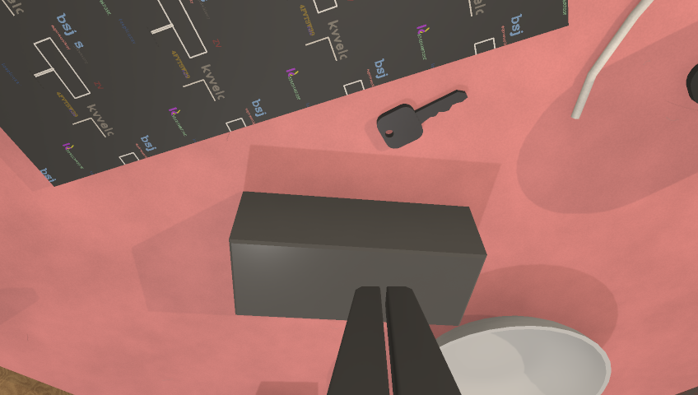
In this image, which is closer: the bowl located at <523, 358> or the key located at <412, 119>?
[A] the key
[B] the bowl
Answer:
A
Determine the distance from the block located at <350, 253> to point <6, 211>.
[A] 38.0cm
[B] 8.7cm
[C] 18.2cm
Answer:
C
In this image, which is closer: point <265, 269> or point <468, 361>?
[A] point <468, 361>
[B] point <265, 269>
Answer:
B
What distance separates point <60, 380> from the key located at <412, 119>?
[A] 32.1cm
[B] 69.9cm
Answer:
A
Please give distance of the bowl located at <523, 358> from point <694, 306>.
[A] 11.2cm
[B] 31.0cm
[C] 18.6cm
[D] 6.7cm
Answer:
A
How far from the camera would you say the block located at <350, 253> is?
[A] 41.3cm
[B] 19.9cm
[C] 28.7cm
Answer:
B
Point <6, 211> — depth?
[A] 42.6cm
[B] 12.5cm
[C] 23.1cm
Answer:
C
